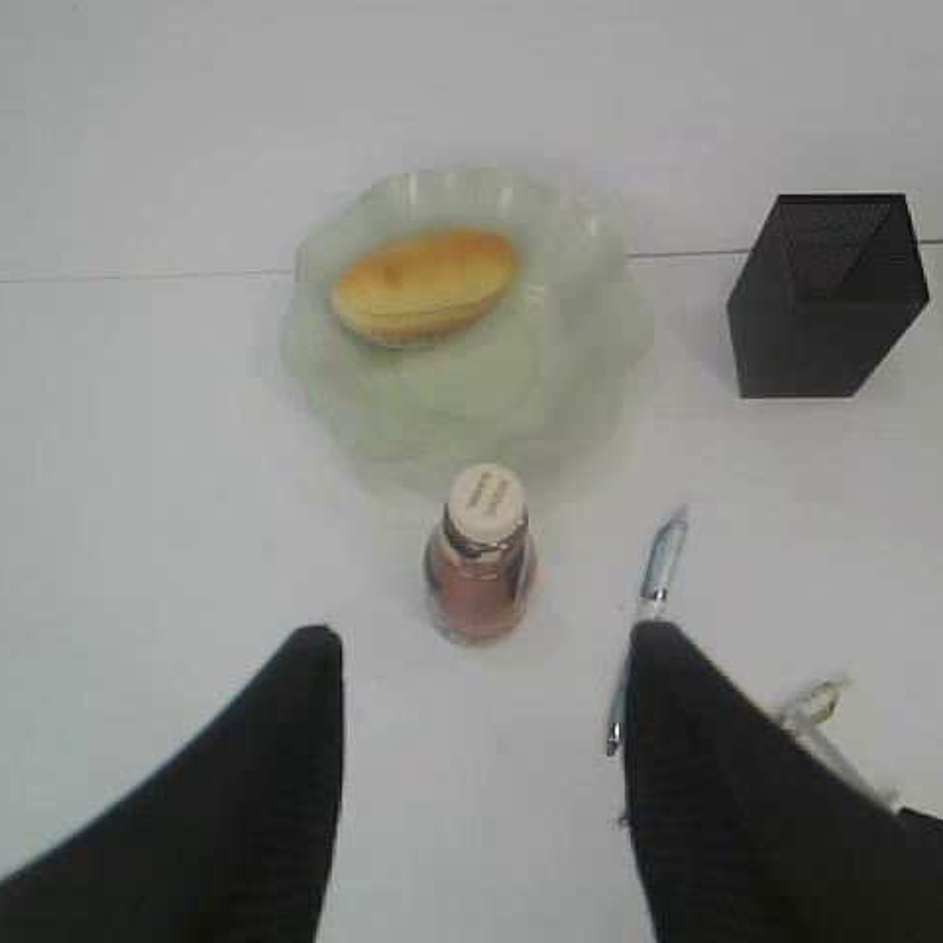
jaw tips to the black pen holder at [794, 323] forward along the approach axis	16.2 inches
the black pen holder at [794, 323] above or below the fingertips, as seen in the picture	Above
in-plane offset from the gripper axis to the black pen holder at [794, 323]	Right 6.8 inches, down 2.2 inches
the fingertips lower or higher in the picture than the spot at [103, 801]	Higher
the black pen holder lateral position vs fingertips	Right 6.8 inches
